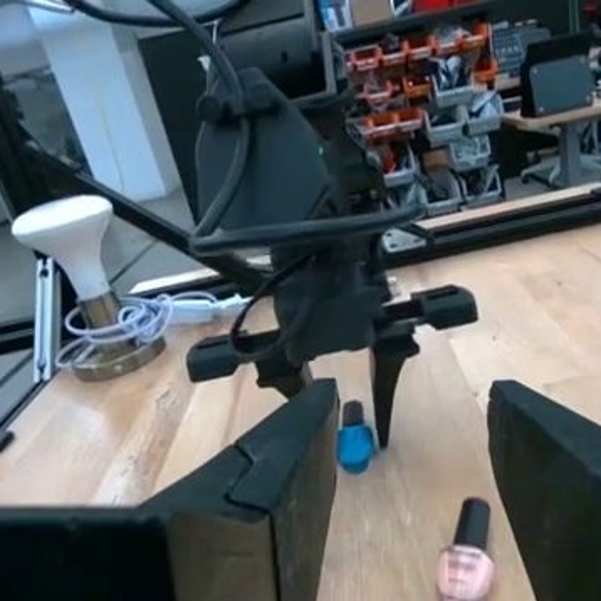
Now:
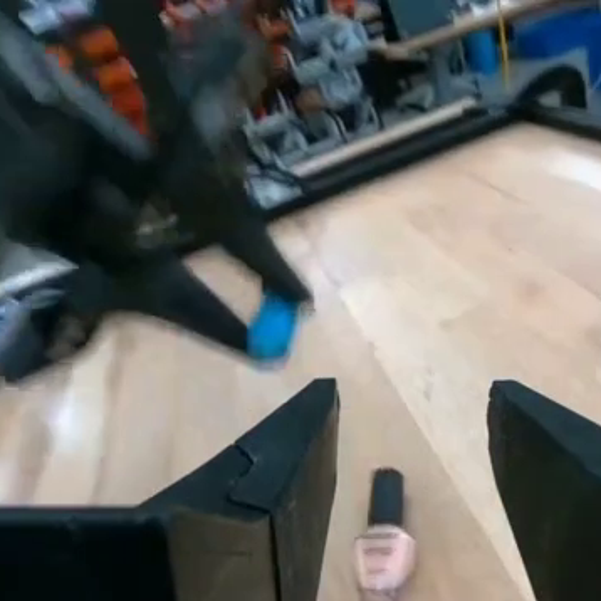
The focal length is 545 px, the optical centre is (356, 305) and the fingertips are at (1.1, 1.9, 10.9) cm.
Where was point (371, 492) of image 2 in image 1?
[460, 517]
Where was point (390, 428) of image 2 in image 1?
[482, 465]
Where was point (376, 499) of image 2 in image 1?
[463, 523]
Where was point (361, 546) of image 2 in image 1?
[445, 560]
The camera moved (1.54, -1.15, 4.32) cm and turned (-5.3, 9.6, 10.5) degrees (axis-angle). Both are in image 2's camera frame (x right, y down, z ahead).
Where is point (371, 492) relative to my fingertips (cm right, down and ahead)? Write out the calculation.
Match in image 1: (460, 517)
Lens distortion: small
With the camera's turn undone = (460, 517) rotated by (5.3, -9.6, -10.5) degrees = (397, 444)
Shift in y = 444 - 492 = -48 px
Pixels from centre = 444 - 305 = 139 px
Depth = (focal length × move down - pixels from centre × move ahead) / shift = (545 × (-1.15) - 139 × 4.32) / (-48) = (-626.75 - 600.48) / (-48) = -1227.23 / (-48) = 25.6 cm
Right of the camera = (x - centre x) × depth / focal length = (371 - 356) × 25.6 / 545 = 0.7 cm
Down from the camera = (y - centre y) × depth / focal length = (492 - 305) × 25.6 / 545 = 8.8 cm
From the fingertips = (right, down, depth) - fingertips = (0.7, 8.8, 25.6) - (1.1, 1.9, 10.9) = (-0.4, 6.9, 14.7) cm
Would closing now pinch that exact spot? no
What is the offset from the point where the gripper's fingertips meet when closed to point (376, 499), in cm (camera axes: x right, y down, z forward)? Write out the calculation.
Match in image 1: (463, 523)
Lens distortion: small
With the camera's turn undone = (463, 523) rotated by (5.3, -9.6, -10.5) degrees = (400, 449)
Shift in y = 449 - 499 = -50 px
Pixels from centre = 449 - 305 = 144 px
Depth = (focal length × move down - pixels from centre × move ahead) / shift = (545 × (-1.15) - 144 × 4.32) / (-50) = (-626.75 - 622.08) / (-50) = -1248.83 / (-50) = 25.0 cm
Right of the camera = (x - centre x) × depth / focal length = (376 - 356) × 25.0 / 545 = 0.9 cm
Down from the camera = (y - centre y) × depth / focal length = (499 - 305) × 25.0 / 545 = 8.9 cm
From the fingertips = (right, down, depth) - fingertips = (0.9, 8.9, 25.0) - (1.1, 1.9, 10.9) = (-0.2, 7.0, 14.1) cm
Would closing now pinch that exact spot? no
